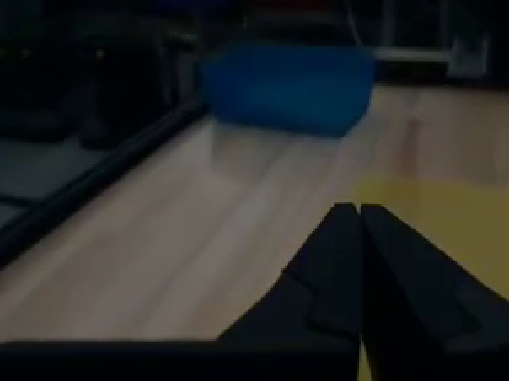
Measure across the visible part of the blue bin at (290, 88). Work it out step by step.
Real size: about 19.0 cm
Edge pixels: (204, 86), (369, 93)
Size in the image = sqrt((369 - 204)^2 + (93 - 86)^2) = 165 px
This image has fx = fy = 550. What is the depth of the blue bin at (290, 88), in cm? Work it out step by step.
Distance = focal length * real size / size in the image = 550 * 19.0 / 165 = 63.3 cm
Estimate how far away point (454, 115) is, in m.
0.641
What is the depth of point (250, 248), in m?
0.409
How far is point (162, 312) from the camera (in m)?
0.347
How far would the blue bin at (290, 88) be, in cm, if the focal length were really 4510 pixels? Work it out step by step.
Distance = focal length * real size / size in the image = 4510 * 19.0 / 165 = 519.3 cm
